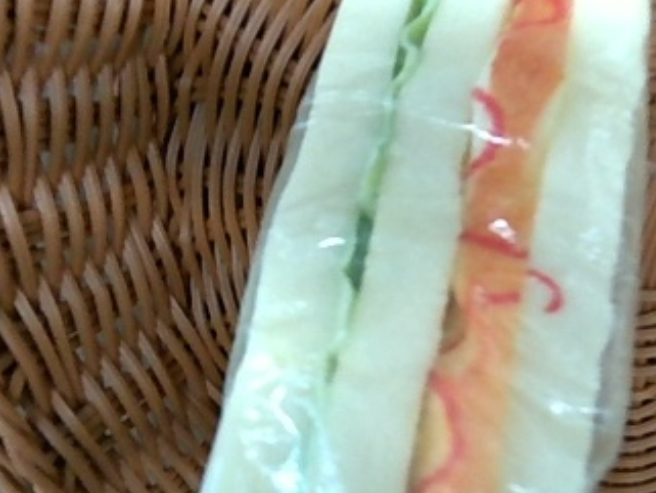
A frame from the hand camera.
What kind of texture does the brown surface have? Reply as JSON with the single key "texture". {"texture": "woven"}
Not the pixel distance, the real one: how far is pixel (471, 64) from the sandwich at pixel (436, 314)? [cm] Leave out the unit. 4.0
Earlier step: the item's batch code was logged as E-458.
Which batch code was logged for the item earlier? The batch code logged was E-458.
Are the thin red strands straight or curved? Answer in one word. Curved
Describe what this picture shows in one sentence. A sandwich in clear plastic wrap, with green and orange fillings, lies in a brown wicker basket.
